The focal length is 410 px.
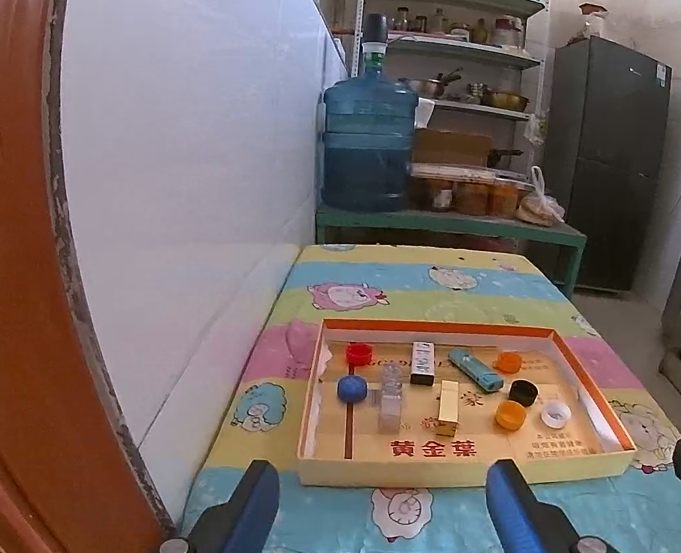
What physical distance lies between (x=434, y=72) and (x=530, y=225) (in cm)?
149.4

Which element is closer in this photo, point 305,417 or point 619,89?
point 305,417

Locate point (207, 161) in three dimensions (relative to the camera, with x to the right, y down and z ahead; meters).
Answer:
(-0.122, -0.109, 0.352)

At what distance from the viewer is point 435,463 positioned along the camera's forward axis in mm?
273

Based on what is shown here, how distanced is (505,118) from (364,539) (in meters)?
2.393

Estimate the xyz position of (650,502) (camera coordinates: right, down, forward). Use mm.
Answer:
(278, 189, 243)

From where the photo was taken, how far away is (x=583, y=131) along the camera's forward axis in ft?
5.700

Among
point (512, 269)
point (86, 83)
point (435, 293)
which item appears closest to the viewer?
point (86, 83)

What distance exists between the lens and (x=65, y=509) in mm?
150

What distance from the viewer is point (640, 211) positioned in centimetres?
184.6

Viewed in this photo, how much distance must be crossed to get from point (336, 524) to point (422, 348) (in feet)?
0.820

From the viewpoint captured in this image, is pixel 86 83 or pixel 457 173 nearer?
pixel 86 83

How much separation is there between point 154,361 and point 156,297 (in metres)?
0.045

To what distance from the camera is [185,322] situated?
0.318 meters

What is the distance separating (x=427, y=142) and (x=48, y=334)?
3.911 feet

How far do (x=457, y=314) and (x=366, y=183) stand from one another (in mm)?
665

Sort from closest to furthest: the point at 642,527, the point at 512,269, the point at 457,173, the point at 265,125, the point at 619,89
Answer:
the point at 642,527
the point at 265,125
the point at 512,269
the point at 457,173
the point at 619,89

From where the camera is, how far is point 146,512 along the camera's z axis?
22.1 cm

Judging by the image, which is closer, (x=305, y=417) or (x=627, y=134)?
(x=305, y=417)

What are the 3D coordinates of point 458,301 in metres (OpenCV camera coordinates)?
(0.182, 0.036, 0.615)

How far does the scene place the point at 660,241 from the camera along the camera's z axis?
6.136 feet

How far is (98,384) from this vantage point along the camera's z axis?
196 mm

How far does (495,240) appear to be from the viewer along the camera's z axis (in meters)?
1.763
